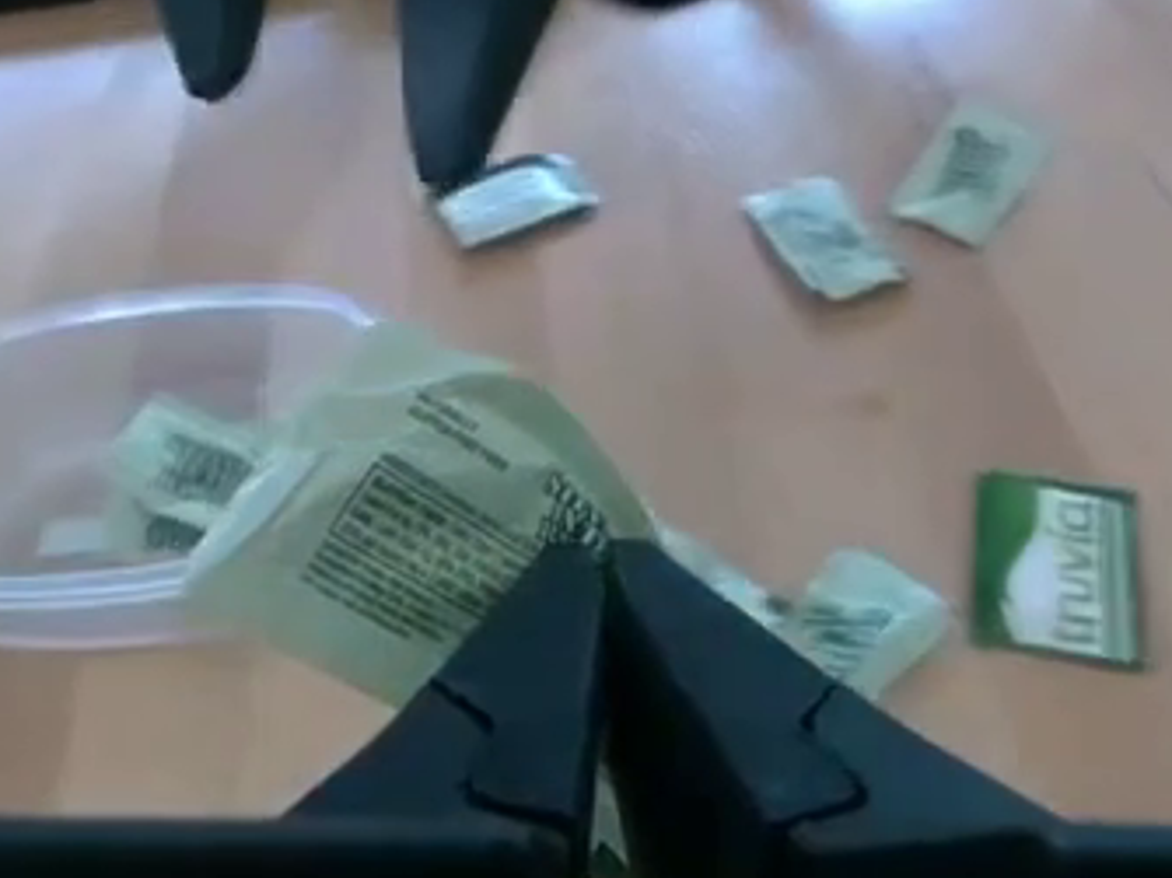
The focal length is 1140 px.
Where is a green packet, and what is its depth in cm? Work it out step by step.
Position in the image: (1058, 529)
Opposite edges: (978, 568), (1135, 574)
Apparent size = √((1135 - 978)² + (574 - 568)²) = 157 px
Actual size ≈ 3.8 cm
Distance from the camera = focal length × actual size / apparent size = 1140 × 3.8 / 157 = 27.6 cm
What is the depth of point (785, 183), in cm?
39.8
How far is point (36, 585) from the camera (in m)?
0.275
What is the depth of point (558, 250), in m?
0.390
